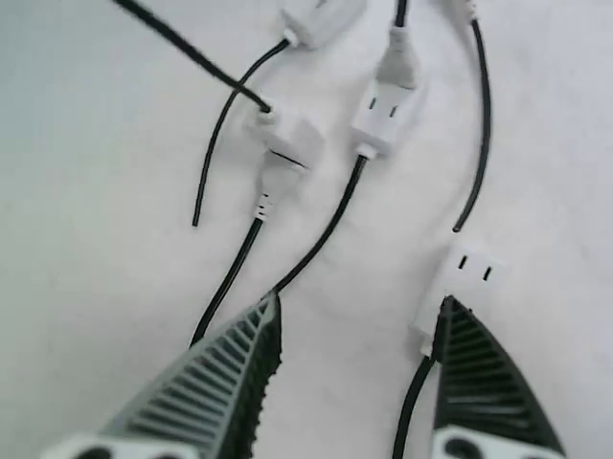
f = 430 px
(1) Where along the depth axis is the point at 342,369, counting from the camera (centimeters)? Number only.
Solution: 20.9
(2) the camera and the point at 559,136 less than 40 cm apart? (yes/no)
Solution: Yes
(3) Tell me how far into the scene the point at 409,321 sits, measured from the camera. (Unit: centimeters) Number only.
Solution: 20.7
